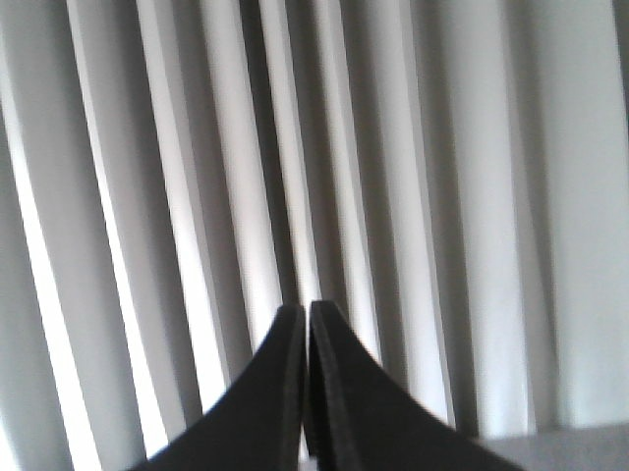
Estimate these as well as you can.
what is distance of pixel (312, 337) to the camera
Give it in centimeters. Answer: 10.0 cm
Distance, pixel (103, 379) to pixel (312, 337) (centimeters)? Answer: 73.9 cm
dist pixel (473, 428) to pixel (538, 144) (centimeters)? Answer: 45.6 cm
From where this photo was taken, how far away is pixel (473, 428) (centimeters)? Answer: 77.7 cm
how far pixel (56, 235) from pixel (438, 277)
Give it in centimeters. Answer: 55.9 cm
